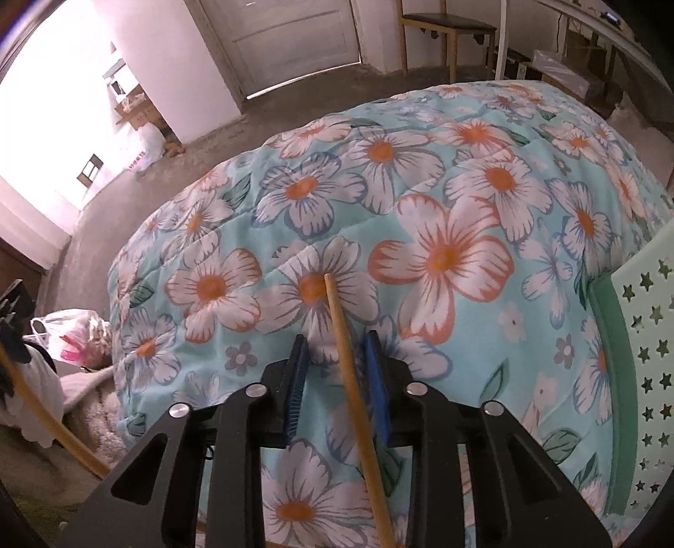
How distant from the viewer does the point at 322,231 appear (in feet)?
0.464

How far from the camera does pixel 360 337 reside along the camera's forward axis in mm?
117

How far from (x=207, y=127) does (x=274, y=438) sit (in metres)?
1.570

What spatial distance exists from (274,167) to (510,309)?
0.172 meters

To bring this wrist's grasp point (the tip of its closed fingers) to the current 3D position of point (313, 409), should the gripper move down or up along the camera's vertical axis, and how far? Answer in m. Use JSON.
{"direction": "down", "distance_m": 0.024}

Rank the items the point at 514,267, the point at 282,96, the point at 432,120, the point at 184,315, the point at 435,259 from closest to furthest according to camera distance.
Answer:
the point at 514,267, the point at 435,259, the point at 184,315, the point at 432,120, the point at 282,96

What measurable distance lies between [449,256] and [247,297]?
0.356ft

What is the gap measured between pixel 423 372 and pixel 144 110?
1.848 m

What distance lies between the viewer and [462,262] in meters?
0.114

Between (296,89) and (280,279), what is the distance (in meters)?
1.518

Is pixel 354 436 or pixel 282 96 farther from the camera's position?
pixel 282 96

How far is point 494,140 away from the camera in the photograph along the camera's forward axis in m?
0.136

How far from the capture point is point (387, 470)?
3.48 inches

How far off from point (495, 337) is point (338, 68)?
1789 millimetres

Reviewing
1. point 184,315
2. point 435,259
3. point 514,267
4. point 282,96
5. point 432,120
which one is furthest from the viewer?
point 282,96

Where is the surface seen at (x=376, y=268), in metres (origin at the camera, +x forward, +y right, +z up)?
(0.127, 0.021, 0.005)

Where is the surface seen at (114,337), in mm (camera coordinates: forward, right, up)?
(152, -180, -48)

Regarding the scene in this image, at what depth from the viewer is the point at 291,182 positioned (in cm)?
16.1

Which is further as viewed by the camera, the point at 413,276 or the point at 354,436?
the point at 413,276

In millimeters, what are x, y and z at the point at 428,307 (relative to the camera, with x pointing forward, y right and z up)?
(117, 45, -13)

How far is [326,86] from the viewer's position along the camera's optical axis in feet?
3.750

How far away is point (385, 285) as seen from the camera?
12.3 centimetres

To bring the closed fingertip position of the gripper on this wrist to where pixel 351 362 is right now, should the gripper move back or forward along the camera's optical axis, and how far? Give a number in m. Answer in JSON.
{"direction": "back", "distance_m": 0.022}

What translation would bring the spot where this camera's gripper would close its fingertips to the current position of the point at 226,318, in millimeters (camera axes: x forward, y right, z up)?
(7, -62, 14)

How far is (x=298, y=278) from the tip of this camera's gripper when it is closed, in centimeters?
4.3

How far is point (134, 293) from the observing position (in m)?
0.163
